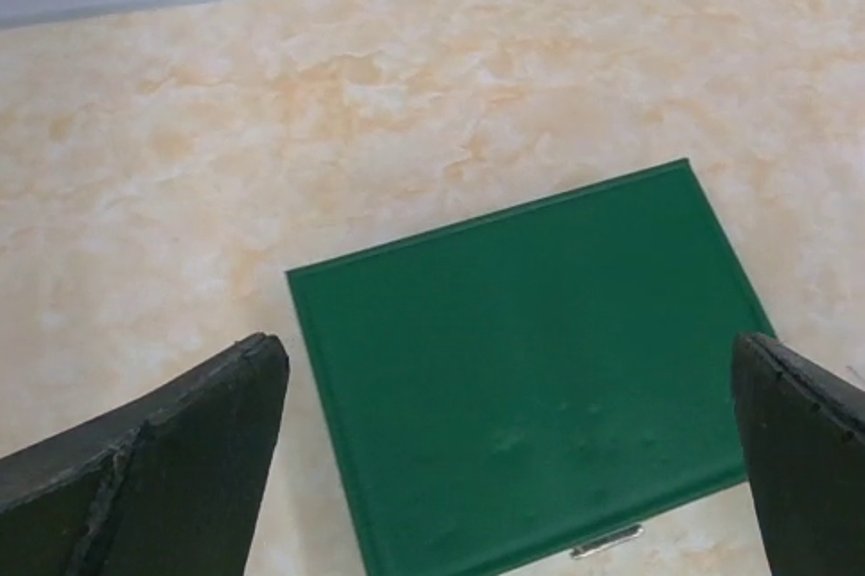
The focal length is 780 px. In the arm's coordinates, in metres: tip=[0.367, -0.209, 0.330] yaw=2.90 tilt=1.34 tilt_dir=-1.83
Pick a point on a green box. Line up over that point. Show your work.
Green box: at (517, 334)
Spot straight below the gripper: (476, 519)
Gap right in the picture ≈ 0.020 m
Gap up in the picture ≈ 0.087 m
Picture right, in the arm's axes = (cos(yaw), sin(yaw)) = (cos(2.90), sin(2.90)) = (-0.971, 0.239)
Picture up, in the arm's axes = (-sin(yaw), cos(yaw)) = (-0.239, -0.971)
Move = gap right × picture right + gap up × picture up = 0.020 × (-0.971, 0.239) + 0.087 × (-0.239, -0.971) = (-0.040, -0.080) m
Goal = tip + move = (0.367, -0.209) + (-0.040, -0.080) = (0.327, -0.289) m
Length of the move = √((-0.040)² + (-0.080)²) = 0.089 m
Lined up before moving (within 0.02 m)? 0.089 ≥ 0.02, so no
